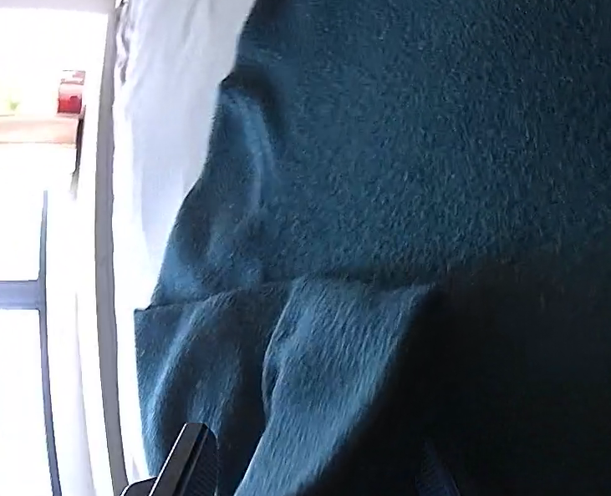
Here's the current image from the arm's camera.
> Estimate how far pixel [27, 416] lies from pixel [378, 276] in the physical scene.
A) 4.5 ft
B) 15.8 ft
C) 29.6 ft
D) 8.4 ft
D) 8.4 ft
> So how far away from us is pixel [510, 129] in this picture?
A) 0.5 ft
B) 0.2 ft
A) 0.5 ft
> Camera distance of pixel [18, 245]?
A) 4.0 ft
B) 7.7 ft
B) 7.7 ft
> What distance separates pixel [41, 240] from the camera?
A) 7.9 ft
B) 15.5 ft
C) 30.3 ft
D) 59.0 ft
A) 7.9 ft
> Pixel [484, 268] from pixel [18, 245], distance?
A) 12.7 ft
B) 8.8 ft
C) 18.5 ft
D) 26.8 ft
B) 8.8 ft
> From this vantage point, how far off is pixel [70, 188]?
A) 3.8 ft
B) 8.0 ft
B) 8.0 ft
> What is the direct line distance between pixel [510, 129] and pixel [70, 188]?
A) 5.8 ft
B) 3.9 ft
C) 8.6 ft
C) 8.6 ft
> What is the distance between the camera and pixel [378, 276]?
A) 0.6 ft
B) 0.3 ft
A) 0.6 ft
